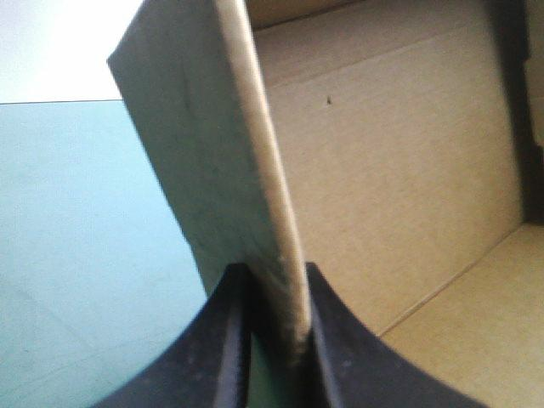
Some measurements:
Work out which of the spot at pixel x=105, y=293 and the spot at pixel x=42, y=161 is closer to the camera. spot at pixel x=105, y=293
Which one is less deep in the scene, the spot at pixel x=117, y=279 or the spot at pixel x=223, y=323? spot at pixel x=223, y=323
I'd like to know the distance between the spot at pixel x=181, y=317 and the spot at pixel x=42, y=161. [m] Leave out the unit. 0.230
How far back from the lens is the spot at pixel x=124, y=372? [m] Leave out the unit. 0.367
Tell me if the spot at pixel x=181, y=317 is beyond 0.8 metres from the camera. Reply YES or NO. NO.
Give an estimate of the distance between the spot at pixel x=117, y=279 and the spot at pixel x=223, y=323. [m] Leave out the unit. 0.366
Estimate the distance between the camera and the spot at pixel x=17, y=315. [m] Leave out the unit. 0.360
